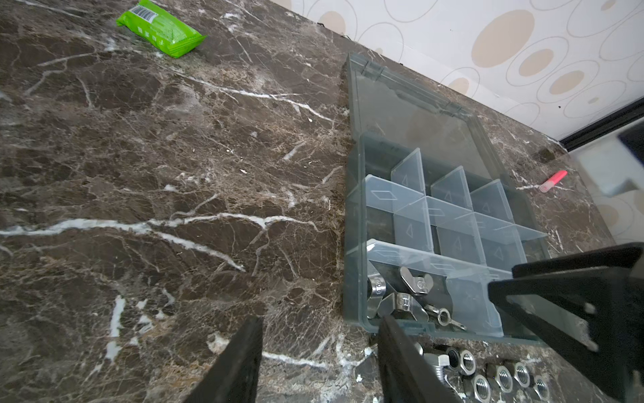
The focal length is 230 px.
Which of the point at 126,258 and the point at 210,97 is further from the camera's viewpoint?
the point at 210,97

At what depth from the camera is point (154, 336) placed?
0.169 metres

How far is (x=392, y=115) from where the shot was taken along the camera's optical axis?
0.385 m

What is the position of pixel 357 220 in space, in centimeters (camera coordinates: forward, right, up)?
(22.6, 3.7, -1.8)

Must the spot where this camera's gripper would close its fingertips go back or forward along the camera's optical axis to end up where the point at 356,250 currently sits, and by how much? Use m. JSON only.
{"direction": "forward", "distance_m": 0.120}

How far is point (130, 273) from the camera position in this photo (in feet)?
0.583

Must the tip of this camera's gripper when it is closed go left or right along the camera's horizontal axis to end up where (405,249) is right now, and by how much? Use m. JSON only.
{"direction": "right", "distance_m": 0.082}

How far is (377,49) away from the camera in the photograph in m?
0.487

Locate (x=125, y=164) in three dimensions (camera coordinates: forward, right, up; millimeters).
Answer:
(206, -178, 32)

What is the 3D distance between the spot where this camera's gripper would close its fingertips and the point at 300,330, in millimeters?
129

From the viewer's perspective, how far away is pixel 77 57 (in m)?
0.228

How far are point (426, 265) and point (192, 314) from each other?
234 mm

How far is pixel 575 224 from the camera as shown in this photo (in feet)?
1.570

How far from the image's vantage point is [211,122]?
10.03 inches

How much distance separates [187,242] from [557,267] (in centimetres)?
31.8

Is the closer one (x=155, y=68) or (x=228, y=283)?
(x=228, y=283)

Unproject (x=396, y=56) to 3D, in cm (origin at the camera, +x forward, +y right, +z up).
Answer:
(49.6, 16.9, 29.7)

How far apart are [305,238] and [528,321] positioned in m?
0.192

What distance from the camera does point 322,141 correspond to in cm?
30.6

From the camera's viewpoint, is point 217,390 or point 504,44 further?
point 504,44

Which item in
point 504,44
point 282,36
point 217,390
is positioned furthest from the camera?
point 504,44

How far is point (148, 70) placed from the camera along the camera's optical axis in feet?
0.824

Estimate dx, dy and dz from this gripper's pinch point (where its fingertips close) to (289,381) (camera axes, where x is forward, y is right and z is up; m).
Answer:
(0.095, -0.024, -0.090)

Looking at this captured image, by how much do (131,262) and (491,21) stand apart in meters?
0.664

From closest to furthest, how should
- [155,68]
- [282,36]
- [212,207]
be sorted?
1. [212,207]
2. [155,68]
3. [282,36]

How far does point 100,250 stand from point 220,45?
0.268m

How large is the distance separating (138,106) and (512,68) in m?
0.711
